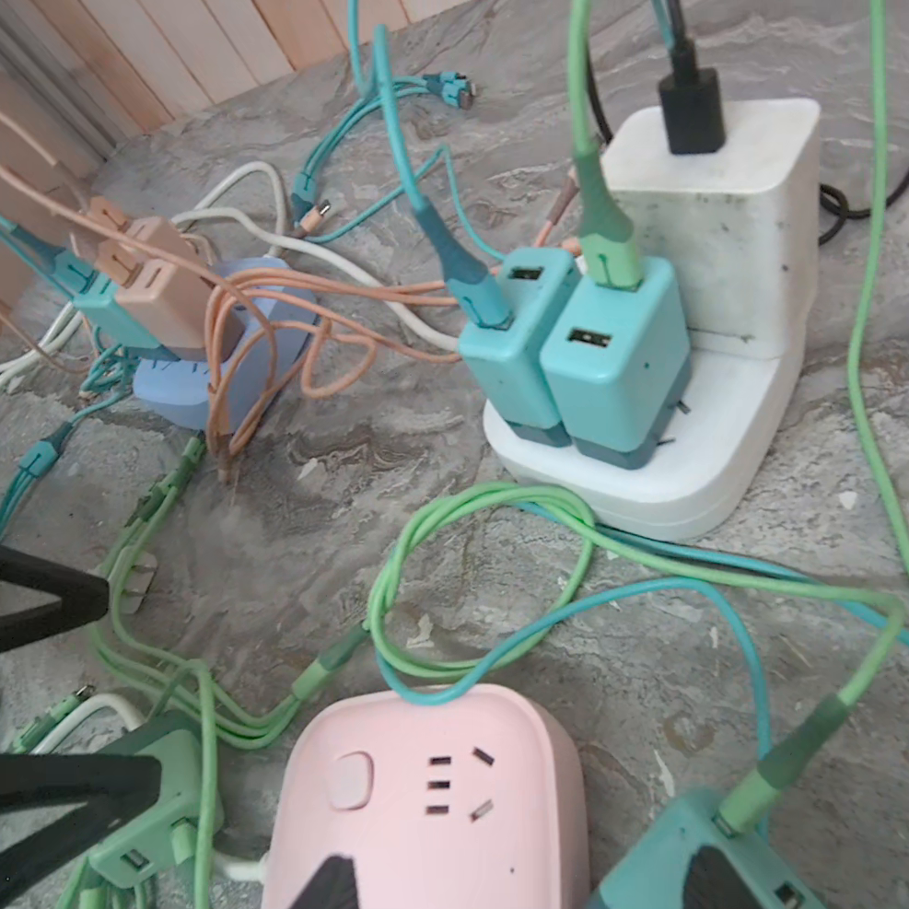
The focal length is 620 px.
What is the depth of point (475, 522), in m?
0.254
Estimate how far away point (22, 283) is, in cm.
66.9
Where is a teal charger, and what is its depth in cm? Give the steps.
Position in the image: (617, 345)
Endpoints: (600, 286), (641, 465)
Size in pixels = sqrt((641 - 600)^2 + (465 - 286)^2) = 184 px
True size: about 5.0 cm
Depth = focal length * true size / size in pixels = 620 * 5.0 / 184 = 16.8 cm
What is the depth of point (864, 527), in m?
0.190
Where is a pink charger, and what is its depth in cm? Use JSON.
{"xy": [446, 794], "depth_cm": 17.9}
